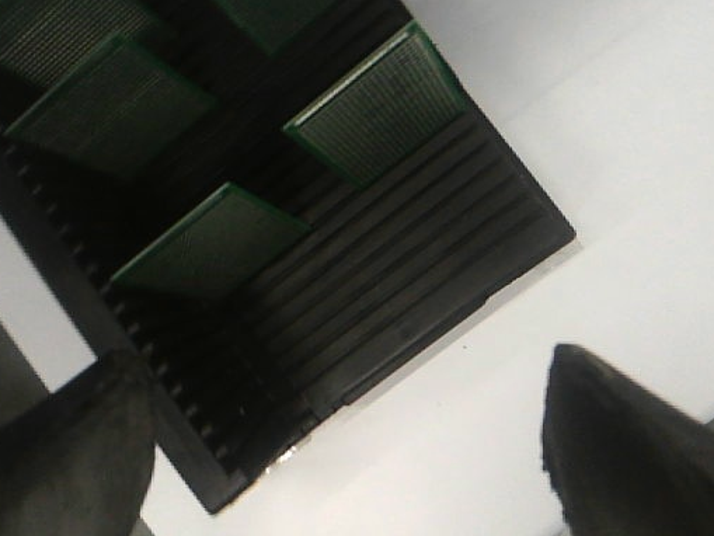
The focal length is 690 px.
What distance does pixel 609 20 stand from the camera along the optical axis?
1.079 ft

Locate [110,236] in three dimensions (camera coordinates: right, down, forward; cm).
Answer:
(-10.4, -1.3, 28.7)

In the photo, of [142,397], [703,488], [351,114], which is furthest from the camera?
[351,114]

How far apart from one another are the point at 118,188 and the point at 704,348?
0.939 ft

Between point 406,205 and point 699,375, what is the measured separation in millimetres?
160

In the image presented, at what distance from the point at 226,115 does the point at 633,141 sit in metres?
0.193

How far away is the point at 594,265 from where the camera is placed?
33.5 centimetres

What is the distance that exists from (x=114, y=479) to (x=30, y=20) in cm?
24.9

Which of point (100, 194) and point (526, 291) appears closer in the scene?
point (100, 194)

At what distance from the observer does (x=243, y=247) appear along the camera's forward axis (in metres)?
0.297

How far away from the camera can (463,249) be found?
0.309 m

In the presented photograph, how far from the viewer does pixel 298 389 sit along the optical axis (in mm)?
328

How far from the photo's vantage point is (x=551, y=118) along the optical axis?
0.333 meters

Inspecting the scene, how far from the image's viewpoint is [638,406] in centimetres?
9.1

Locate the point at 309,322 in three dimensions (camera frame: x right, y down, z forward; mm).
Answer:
(-22, 25, 323)

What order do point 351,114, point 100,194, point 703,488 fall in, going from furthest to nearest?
point 100,194
point 351,114
point 703,488

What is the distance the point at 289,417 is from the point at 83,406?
0.244 metres

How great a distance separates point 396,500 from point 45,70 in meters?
0.263

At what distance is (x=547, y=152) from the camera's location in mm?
334

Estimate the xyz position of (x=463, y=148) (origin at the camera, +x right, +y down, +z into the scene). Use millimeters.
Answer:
(48, -54, 306)

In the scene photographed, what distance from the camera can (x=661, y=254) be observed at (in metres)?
0.331

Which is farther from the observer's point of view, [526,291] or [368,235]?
[526,291]

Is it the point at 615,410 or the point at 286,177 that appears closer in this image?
the point at 615,410
